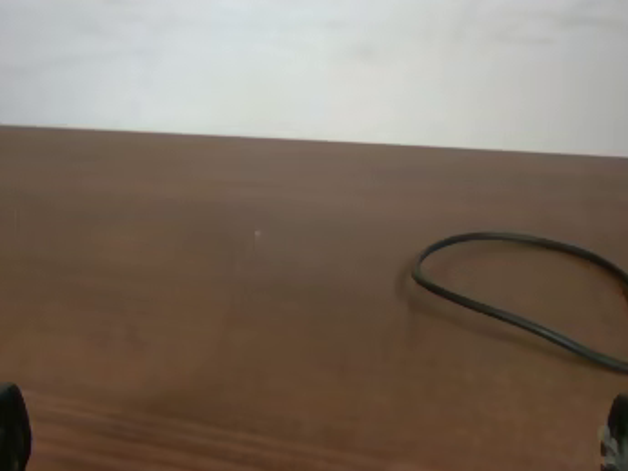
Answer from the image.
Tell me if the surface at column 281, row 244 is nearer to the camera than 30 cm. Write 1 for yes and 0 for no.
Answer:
0
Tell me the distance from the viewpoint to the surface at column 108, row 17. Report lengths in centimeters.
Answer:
About 62.0 cm
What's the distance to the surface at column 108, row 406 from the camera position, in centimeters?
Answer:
About 33.1 cm
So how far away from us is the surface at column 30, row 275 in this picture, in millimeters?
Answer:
About 442 mm
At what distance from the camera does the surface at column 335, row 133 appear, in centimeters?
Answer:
About 63.5 cm
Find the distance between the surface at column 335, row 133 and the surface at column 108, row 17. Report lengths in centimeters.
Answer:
About 27.1 cm
